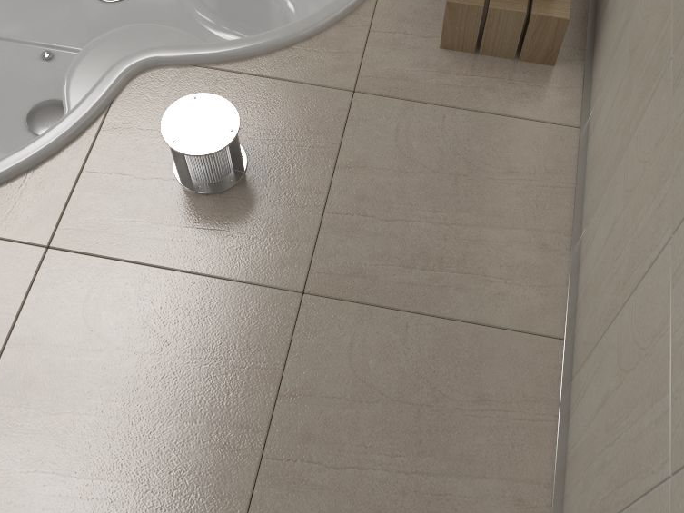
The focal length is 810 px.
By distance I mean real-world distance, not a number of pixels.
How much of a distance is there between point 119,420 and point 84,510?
0.51 feet

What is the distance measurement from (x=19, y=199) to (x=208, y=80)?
0.46 meters

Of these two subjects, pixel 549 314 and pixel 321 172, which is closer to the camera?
pixel 549 314

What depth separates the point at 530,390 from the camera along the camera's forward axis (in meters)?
1.41

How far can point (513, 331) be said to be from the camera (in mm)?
1471

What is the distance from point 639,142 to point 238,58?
3.03ft

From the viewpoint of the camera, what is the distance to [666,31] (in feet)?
3.91

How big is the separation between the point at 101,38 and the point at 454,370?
3.73 feet

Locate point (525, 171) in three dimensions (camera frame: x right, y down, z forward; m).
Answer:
(0.38, -0.18, 1.65)

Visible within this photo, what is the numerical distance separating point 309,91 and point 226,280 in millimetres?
484

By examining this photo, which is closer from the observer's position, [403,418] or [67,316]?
[403,418]

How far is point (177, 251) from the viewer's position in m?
1.56

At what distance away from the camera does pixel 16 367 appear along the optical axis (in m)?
1.44

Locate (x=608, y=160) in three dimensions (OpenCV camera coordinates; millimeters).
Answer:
(481, -174, 1443)

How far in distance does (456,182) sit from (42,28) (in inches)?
68.5

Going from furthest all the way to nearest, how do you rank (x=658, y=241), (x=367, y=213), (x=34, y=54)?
(x=34, y=54)
(x=367, y=213)
(x=658, y=241)

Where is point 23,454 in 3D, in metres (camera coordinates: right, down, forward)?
(-0.53, 0.33, 1.36)

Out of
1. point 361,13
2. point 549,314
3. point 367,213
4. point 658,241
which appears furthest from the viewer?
point 361,13

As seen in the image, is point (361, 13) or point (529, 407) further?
point (361, 13)

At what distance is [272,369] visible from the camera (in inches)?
56.6

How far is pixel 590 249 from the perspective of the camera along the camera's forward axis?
1.46m

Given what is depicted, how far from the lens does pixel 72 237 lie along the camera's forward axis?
1.57 metres

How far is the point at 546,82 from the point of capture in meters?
1.77
